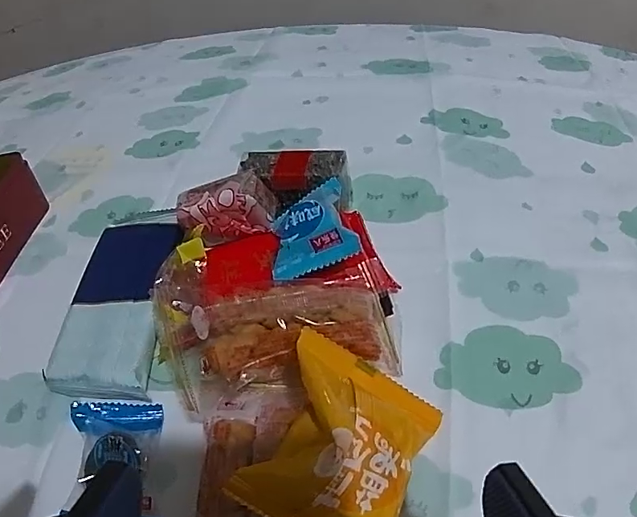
Is distance camera to the spot at (211, 515) smaller than 0.32 m? (Y/N) Answer: Y.
the depth at the spot at (184, 437)? Answer: 0.198 m.
Calculate the distance from the spot at (495, 135) to the spot at (184, 437). Answer: 0.298 m
Could you check if the spot at (445, 171) is closer to the camera than 0.16 m? (Y/N) Answer: N.
Guess how far the spot at (495, 135) is from the lens. Answer: I'd estimate 0.349 m.
